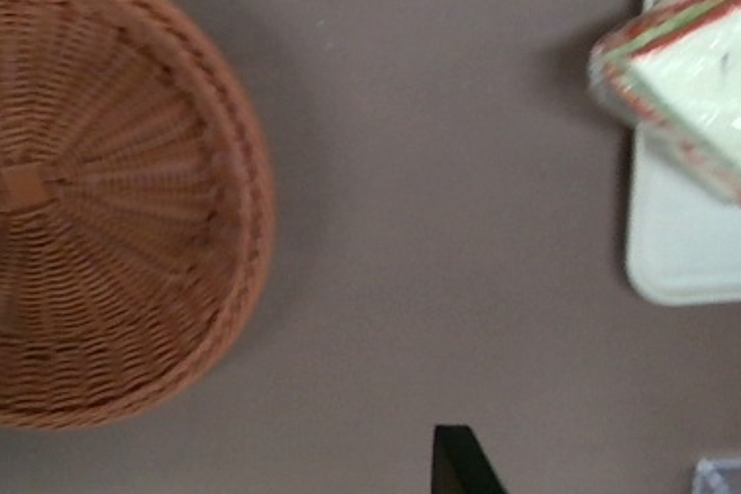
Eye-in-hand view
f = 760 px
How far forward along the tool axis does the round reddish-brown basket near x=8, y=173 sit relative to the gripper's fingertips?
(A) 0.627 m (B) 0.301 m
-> (B)
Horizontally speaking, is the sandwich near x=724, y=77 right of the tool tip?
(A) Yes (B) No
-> (A)
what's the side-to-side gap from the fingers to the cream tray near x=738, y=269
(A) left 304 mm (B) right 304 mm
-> (B)
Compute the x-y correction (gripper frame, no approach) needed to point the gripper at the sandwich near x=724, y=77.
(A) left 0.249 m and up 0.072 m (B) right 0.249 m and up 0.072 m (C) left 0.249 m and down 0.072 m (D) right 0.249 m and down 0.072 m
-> (B)
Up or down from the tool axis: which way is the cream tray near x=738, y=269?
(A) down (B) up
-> (A)
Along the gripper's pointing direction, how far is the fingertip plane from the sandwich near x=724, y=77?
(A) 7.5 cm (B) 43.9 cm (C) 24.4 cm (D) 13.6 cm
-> (C)
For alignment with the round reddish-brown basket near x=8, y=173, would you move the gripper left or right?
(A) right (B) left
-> (B)
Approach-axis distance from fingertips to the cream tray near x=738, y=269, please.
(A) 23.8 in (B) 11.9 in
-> (B)
